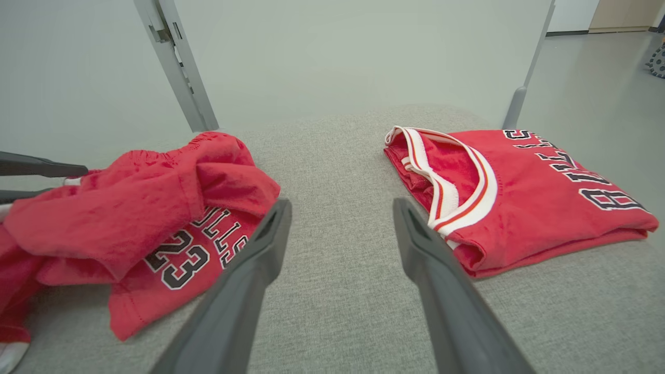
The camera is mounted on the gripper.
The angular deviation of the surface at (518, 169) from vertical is 85 degrees.
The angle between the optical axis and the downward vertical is 48 degrees.
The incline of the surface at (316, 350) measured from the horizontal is 0 degrees.
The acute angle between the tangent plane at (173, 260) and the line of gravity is 65 degrees.
